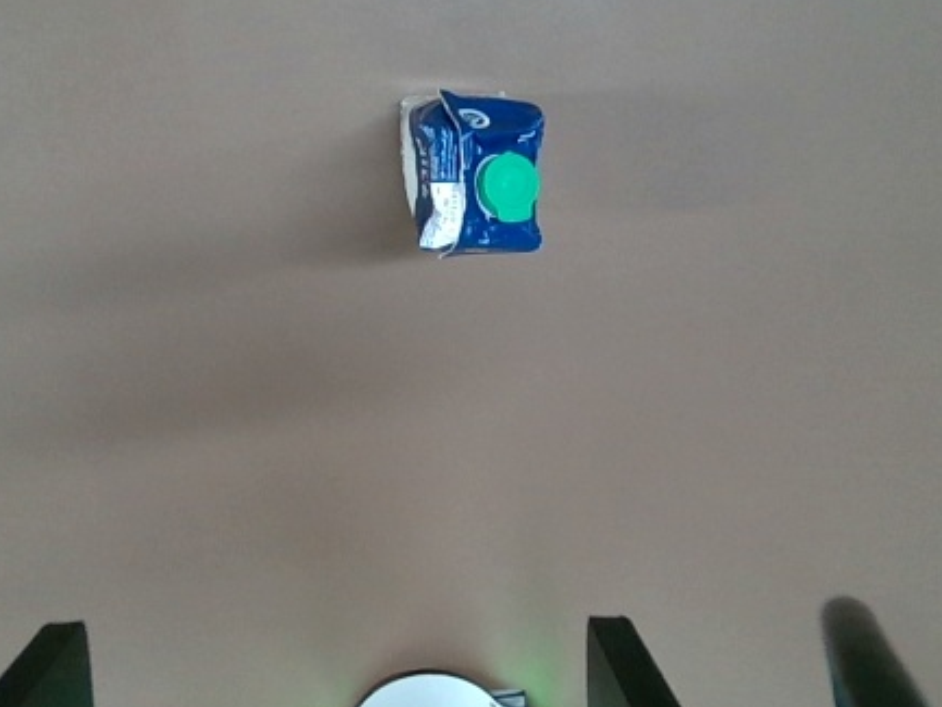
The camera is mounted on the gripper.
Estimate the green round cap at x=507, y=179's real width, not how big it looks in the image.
3cm.
